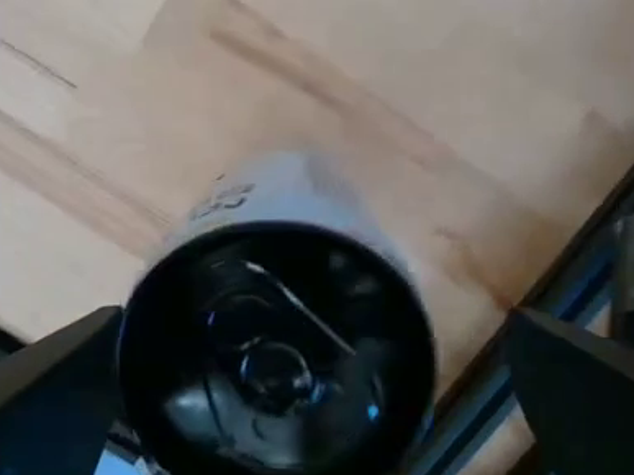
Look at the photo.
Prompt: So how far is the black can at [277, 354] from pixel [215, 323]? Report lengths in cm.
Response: About 1.2 centimetres

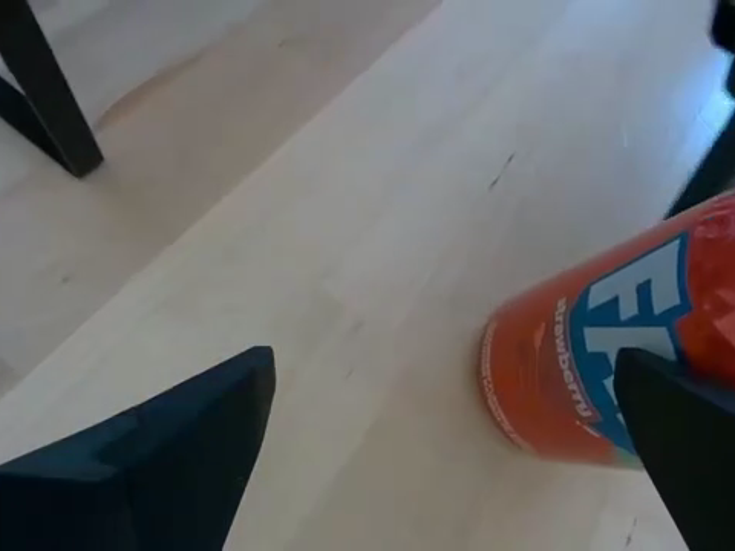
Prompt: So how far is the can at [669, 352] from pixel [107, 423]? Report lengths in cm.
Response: About 10.1 centimetres

